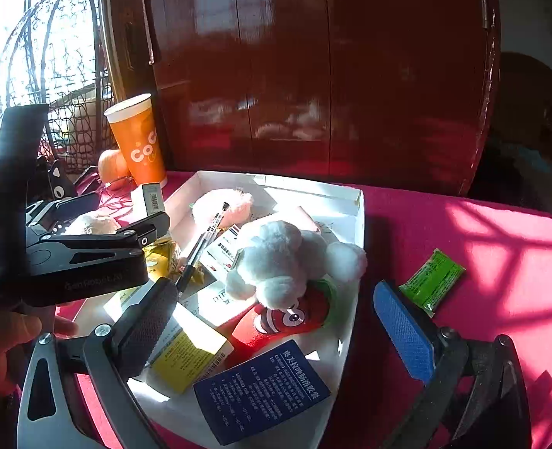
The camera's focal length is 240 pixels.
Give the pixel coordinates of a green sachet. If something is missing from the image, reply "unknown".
431,279
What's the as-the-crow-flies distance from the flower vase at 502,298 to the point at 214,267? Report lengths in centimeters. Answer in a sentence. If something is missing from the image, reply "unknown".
unknown
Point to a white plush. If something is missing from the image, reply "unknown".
286,261
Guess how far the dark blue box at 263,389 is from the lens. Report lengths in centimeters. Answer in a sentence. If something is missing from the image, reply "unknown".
The distance between the lens and the dark blue box at 263,389 is 12.4 cm.
